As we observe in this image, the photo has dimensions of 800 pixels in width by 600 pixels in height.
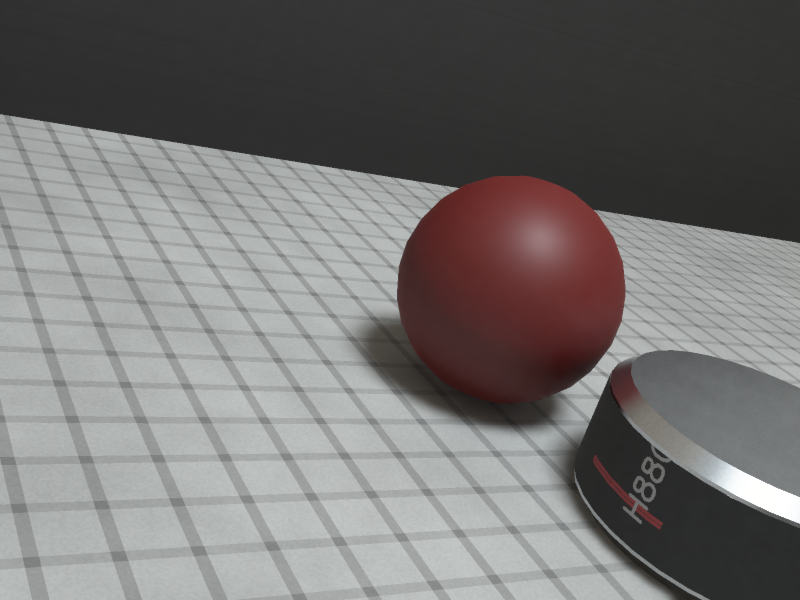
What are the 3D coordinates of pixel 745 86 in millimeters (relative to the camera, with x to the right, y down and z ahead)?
(255, -158, 727)

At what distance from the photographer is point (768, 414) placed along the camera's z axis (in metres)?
0.255

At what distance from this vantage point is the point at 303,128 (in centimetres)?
58.0

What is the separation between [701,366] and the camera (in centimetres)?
27.4

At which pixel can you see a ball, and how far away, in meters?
[511, 289], 0.257 meters

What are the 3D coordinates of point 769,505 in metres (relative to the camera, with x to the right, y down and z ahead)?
(0.080, 0.045, 0.214)

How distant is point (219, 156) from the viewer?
0.447m

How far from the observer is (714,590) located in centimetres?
22.2

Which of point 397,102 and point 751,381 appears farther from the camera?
point 397,102

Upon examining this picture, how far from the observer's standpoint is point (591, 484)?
0.247 meters

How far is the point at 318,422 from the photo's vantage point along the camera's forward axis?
0.253 meters

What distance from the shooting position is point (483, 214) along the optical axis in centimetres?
26.5

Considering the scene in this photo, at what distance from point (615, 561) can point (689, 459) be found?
0.107 feet

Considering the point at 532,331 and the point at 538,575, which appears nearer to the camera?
the point at 538,575

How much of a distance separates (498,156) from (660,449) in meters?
0.447

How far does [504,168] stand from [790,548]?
46.9cm

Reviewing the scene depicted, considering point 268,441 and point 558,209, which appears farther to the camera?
point 558,209
